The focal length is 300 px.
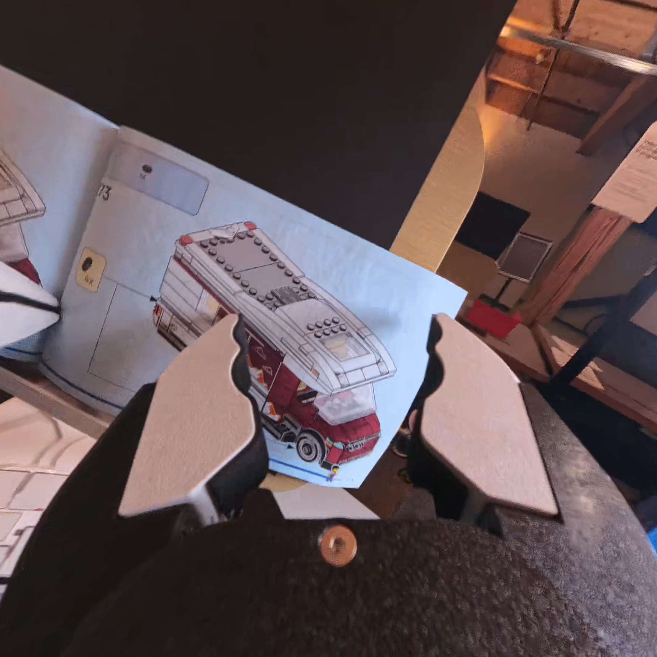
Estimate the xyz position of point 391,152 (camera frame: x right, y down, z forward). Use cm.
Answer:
(2.9, -8.1, 14.0)

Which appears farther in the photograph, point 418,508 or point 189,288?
point 189,288

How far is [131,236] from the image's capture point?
0.464ft

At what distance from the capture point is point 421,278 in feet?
0.459

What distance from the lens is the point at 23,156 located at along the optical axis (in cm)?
15.1

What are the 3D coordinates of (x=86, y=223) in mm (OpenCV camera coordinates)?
(-115, -50, 150)

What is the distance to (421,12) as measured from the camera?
0.435ft

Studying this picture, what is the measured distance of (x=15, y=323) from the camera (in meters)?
0.137

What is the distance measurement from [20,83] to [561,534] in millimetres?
257

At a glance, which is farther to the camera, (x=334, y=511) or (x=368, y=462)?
(x=334, y=511)

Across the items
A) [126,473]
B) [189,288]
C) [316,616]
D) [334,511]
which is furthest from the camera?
[334,511]

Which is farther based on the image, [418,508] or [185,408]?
[185,408]

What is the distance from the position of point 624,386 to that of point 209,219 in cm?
188.1

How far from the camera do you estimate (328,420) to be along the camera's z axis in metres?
0.150

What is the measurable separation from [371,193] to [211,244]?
0.253 feet

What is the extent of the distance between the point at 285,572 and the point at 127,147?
0.570ft

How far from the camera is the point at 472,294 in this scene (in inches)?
53.74

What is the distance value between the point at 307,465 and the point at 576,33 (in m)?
4.862

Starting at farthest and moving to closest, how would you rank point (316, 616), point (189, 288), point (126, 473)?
point (189, 288), point (126, 473), point (316, 616)

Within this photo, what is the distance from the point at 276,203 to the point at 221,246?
31mm

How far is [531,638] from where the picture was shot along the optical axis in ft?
0.128

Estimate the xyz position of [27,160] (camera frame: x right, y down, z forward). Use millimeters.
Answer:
(-143, -80, 151)

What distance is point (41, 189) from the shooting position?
0.493ft
